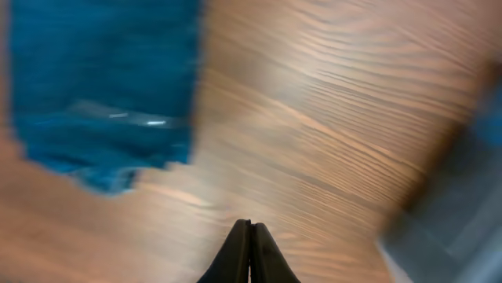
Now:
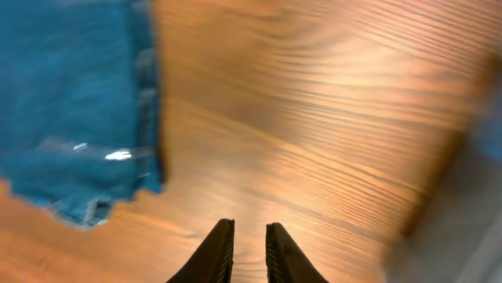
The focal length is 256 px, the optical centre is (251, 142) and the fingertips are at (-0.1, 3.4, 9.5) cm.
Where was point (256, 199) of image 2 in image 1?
[274, 171]
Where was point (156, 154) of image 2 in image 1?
[191, 125]
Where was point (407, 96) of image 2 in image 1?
[422, 87]
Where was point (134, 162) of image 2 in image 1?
[170, 132]
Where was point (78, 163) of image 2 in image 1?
[112, 130]
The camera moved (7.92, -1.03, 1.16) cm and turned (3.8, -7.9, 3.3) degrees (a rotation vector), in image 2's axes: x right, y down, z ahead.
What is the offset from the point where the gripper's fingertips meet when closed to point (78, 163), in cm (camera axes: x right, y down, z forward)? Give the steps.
Match in image 1: (112, 130)
Lens distortion: small
Without the rotation = (112, 130) rotated by (-3.8, 7.9, -3.3) degrees = (155, 154)
Shift in x = 155 - 78 = 77 px
Pixels from centre = 155 - 251 = -96 px
Depth = (focal length * move right - pixels from centre * move ahead) / shift = (256 * 7.92 - (-96) * 1.16) / 77 = (2027.52 - (-111.36)) / 77 = 2138.88 / 77 = 27.8 cm
Right of the camera ~ -19.1 cm
Down from the camera ~ 2.4 cm
Offset = (right, down, depth) - fingertips = (-19.1, 2.4, 27.8) - (-0.1, 3.4, 9.5) = (-19.0, -1.0, 18.3) cm
Would closing now pinch that exact spot? no
